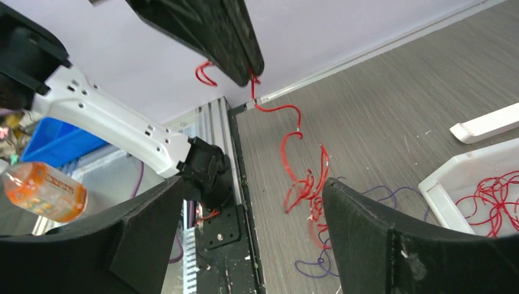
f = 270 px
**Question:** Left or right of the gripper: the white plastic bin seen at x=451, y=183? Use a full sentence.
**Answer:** To grasp the white plastic bin seen at x=451, y=183, the jaws have to slide right.

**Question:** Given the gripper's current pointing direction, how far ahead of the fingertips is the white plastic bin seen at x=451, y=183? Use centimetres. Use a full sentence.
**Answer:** The forward distance from the fingertips along the approach axis to the white plastic bin seen at x=451, y=183 is 11.3 cm.

